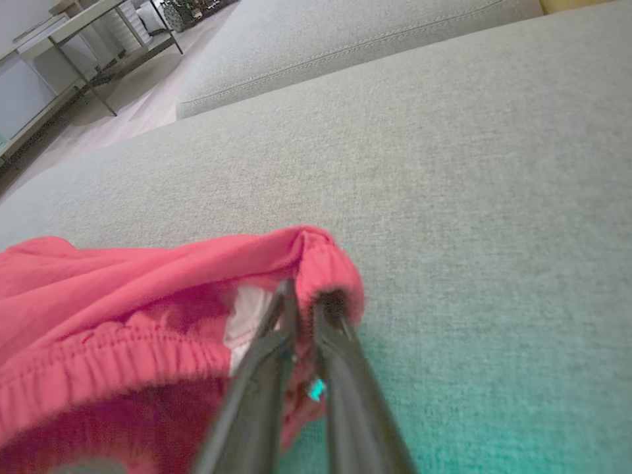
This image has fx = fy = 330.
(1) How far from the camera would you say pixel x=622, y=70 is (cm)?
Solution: 17.2 cm
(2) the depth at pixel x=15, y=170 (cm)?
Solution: 196.3 cm
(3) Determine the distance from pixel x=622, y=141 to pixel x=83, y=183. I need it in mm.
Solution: 428 mm
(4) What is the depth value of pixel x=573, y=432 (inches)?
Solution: 3.4 in
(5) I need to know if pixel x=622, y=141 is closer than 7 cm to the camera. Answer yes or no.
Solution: no
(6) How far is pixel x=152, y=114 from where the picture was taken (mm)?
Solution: 1655 mm
